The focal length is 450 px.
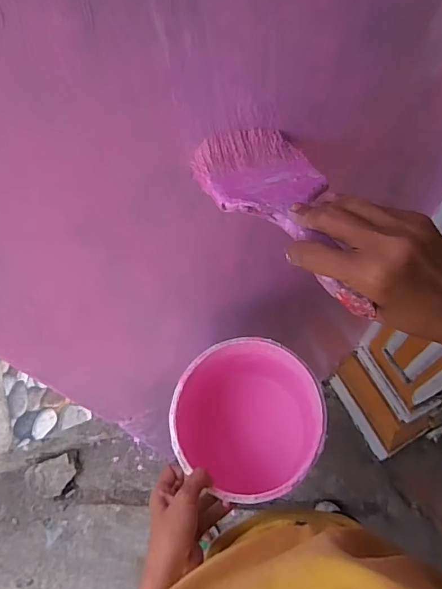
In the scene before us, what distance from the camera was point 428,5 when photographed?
1.089 feet

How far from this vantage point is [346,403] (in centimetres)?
143.0

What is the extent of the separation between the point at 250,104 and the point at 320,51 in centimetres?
6.8

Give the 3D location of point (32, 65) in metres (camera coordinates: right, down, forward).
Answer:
(-0.107, -0.131, 0.250)

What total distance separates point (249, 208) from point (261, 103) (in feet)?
0.291

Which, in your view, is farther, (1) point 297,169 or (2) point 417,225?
(1) point 297,169

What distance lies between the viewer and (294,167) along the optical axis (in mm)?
363

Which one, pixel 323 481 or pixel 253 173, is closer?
pixel 253 173

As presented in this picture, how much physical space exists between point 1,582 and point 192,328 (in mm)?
1149

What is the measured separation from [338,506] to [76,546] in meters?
0.765

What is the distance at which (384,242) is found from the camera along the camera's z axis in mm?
251

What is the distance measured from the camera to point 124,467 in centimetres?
145.0

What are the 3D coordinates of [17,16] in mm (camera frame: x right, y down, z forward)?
(-105, -145, 224)

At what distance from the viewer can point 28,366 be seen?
21.10 inches

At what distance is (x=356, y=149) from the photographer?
462 mm

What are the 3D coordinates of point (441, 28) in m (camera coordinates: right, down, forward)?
(0.195, -0.235, 0.361)

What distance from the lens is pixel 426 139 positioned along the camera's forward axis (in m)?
0.522

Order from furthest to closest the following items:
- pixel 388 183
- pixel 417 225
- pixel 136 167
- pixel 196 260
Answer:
pixel 388 183 → pixel 196 260 → pixel 136 167 → pixel 417 225

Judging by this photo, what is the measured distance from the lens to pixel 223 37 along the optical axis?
0.281 metres

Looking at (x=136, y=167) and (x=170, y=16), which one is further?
(x=136, y=167)

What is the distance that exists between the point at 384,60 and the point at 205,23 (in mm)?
186

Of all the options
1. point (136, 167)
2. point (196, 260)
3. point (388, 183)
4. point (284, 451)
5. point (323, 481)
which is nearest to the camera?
point (136, 167)

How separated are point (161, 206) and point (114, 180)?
61 mm
